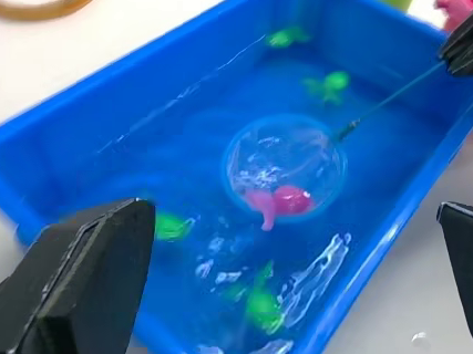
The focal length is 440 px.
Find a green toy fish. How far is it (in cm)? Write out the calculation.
Position in the image: (329, 89)
Opposite edges: (308, 88), (345, 88)
Span in pixels = 345 - 308 = 37 px
Physical span ≈ 3.1 cm
Depth = focal length · physical span / span in pixels = 440 · 3.1 / 37 = 36.9 cm
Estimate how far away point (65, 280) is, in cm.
6.1
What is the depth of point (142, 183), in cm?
28.1
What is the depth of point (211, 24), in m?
0.301
